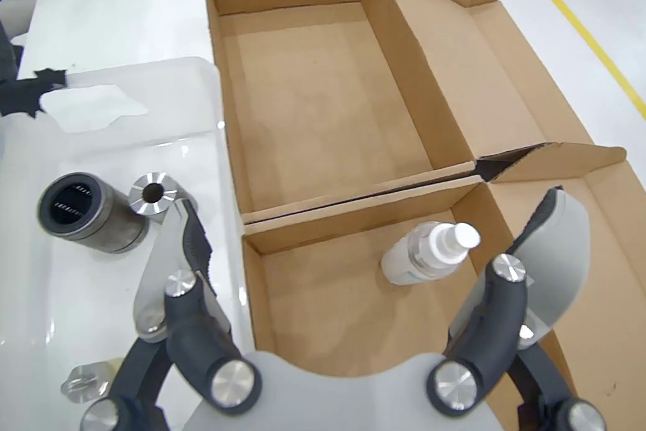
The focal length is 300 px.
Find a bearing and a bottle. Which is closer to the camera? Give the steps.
Bearing: pixel (89, 216), depth ≈ 21.2 cm
Bottle: pixel (430, 251), depth ≈ 18.8 cm
Depths: 18.8 < 21.2
Answer: bottle
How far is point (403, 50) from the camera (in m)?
0.35
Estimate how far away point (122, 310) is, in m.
0.25
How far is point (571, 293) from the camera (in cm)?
8.2
